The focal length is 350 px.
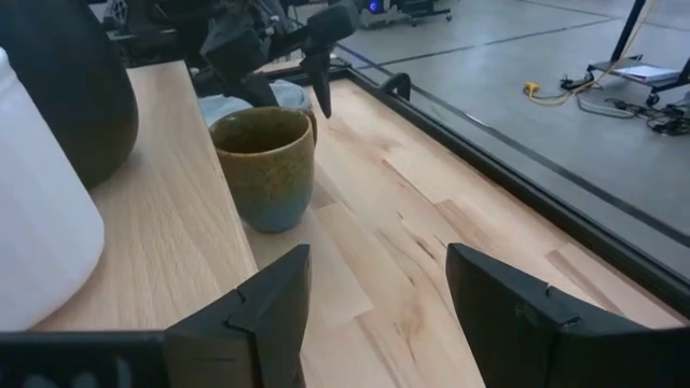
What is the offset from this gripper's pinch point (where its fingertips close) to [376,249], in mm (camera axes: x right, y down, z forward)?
(21, 38, 257)

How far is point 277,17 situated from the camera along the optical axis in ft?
1.071

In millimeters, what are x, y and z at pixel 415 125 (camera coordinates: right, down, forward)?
(114, -116, 577)

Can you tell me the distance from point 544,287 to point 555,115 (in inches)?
114.46

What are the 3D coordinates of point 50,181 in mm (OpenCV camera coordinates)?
(-94, -4, 110)

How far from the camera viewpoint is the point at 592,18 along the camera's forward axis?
4305mm

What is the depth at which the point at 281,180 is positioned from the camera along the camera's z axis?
339 millimetres

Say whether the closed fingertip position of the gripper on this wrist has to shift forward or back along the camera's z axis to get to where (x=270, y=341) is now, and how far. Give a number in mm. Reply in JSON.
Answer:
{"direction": "back", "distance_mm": 41}

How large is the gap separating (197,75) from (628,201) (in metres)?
2.105

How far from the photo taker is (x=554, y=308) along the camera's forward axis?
0.209ft

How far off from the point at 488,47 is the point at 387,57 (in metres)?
1.121

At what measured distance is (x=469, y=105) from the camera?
270.2cm

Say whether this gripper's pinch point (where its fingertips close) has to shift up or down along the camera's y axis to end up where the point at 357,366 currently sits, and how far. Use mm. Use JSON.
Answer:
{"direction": "down", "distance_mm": 114}

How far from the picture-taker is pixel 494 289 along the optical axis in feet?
0.253

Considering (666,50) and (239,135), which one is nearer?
(239,135)

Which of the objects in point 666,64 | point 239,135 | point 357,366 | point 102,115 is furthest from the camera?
point 666,64

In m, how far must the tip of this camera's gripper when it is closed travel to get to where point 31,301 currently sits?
0.113

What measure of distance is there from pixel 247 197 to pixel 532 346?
1.010 ft

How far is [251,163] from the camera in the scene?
31.9cm

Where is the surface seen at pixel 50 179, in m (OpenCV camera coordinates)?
(-0.094, -0.005, 0.110)

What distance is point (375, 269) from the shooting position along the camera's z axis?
34.5 cm

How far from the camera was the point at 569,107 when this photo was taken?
2611 millimetres

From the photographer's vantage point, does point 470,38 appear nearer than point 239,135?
No

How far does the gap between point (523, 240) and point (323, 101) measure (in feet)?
0.852

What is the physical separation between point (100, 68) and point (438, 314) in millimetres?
294

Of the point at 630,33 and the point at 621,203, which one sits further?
the point at 630,33

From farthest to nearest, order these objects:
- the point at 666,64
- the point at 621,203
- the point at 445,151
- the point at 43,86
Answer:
the point at 666,64 → the point at 621,203 → the point at 445,151 → the point at 43,86
